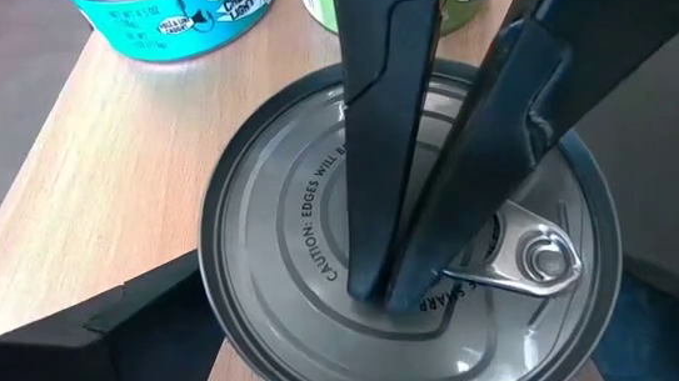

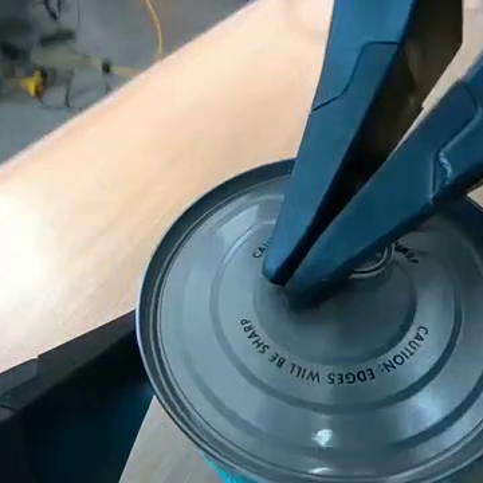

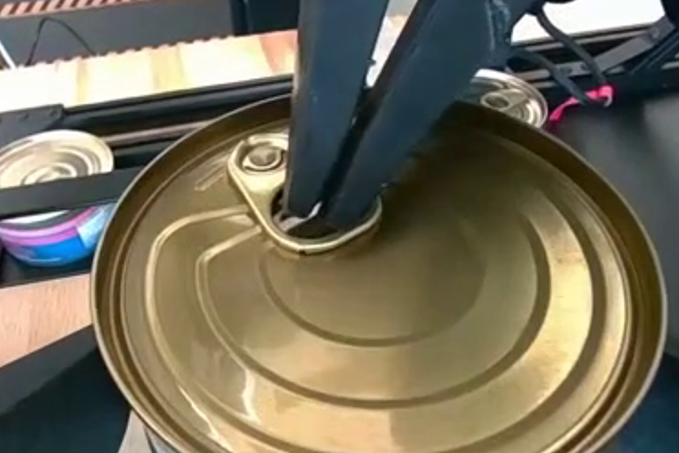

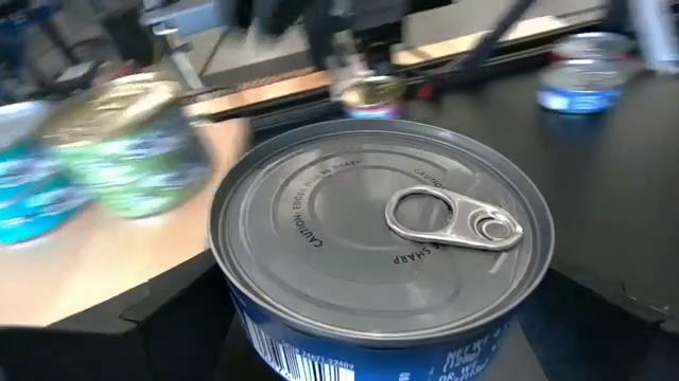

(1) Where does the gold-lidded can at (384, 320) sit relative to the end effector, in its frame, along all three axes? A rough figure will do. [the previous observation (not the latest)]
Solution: right: 0 cm, up: 1 cm, back: 1 cm
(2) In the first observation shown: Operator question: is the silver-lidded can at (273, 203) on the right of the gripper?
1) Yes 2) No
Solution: 2)
